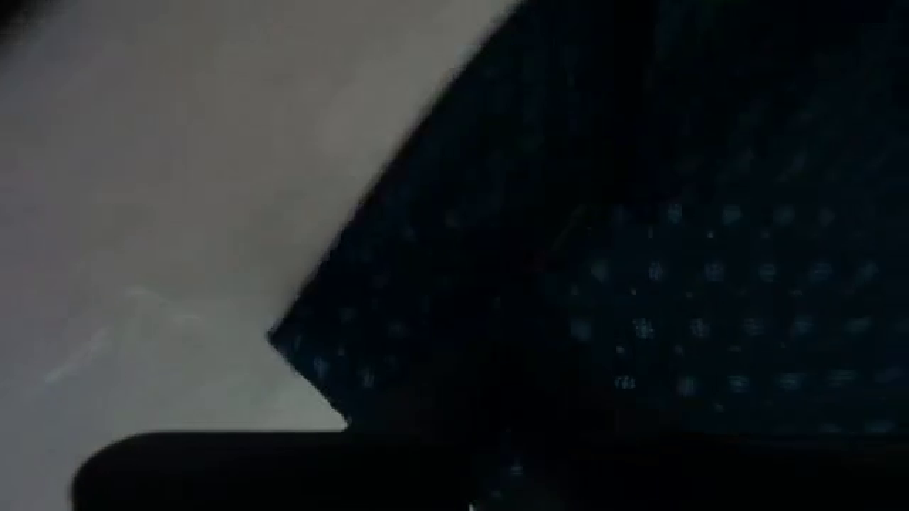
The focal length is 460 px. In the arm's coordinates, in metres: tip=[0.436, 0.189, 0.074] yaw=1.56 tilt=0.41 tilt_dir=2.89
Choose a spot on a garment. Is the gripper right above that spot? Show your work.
Garment: pixel (696, 179)
Spot straight below the gripper: (467, 318)
Error right in the picture ≈ 0.085 m
Error up in the picture ≈ 0.052 m
Picture right, in the arm's axes = (cos(yaw), sin(yaw)) = (cos(1.56), sin(1.56)) = (0.011, 1.000)
Picture up, in the arm's axes = (-sin(yaw), cos(yaw)) = (-1.000, 0.011)
Move = error right · picture right + error up · picture up = 0.085 · (0.011, 1.000) + 0.052 · (-1.000, 0.011) = (-0.051, 0.086) m
Target = tip + move = (0.436, 0.189) + (-0.051, 0.086) = (0.385, 0.275) m
Distance to move = √((-0.051)² + 0.086²) = 0.100 m
Lined up (within 0.02 m)? 0.100 ≥ 0.02, so no
